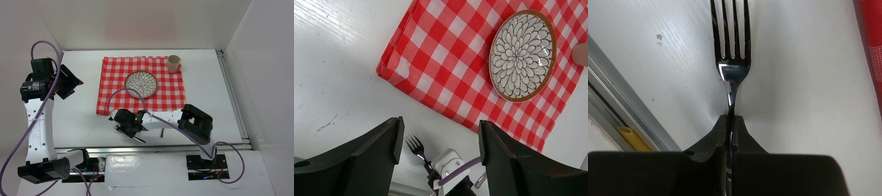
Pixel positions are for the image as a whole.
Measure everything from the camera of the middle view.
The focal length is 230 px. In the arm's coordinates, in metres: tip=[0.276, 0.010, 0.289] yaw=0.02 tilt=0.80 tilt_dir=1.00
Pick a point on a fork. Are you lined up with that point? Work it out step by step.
Fork: pixel (415, 147)
Going straight down, the gripper lands at: (364, 72)
Offset right in the picture ≈ 0.088 m
Offset up in the picture ≈ -0.159 m
Picture right, in the arm's axes = (cos(yaw), sin(yaw)) = (cos(0.02), sin(0.02)) = (1.000, 0.020)
Picture up, in the arm's axes = (-sin(yaw), cos(yaw)) = (-0.020, 1.000)
Move = offset right × picture right + offset up × picture up = 0.088 × (1.000, 0.020) + (-0.159) × (-0.020, 1.000) = (0.091, -0.157) m
New position = tip + move = (0.276, 0.010) + (0.091, -0.157) = (0.367, -0.147) m
Length of the move = √(0.091² + (-0.157)²) = 0.181 m
Lined up (within 0.02 m)? 0.181 ≥ 0.02, so no
